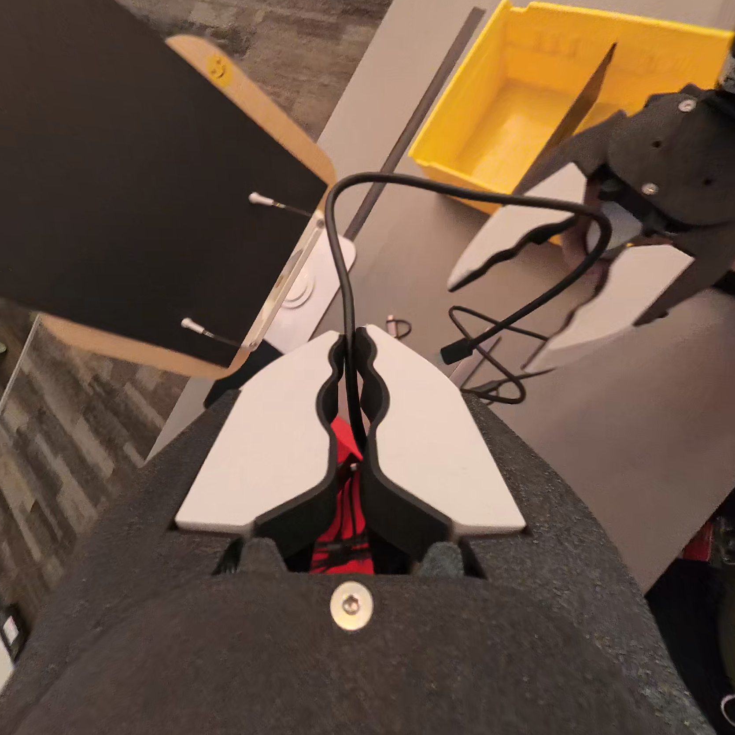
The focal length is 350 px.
How far is the point at [412, 422] located from the point at [277, 21] in centimeters? Roughly is fine.
235 centimetres
Compared with the yellow bin at [528, 94], is the grey table at [688, 415] closer to the camera? Answer yes or no.
yes
Depth reading at the point at [412, 422] in centimeters? Roughly is fine.
Somewhere near 9 centimetres.
Please report the distance between the lens and the point at [528, 95]. [centimeters] Roughly is fine.
Estimated at 51 centimetres.
Would you say the point at [127, 149] or the point at [551, 381] is farther from the camera?
Looks like the point at [551, 381].
Am I right that the point at [477, 59] is closer to the camera than the point at [277, 21], or not? Answer yes or no.
yes
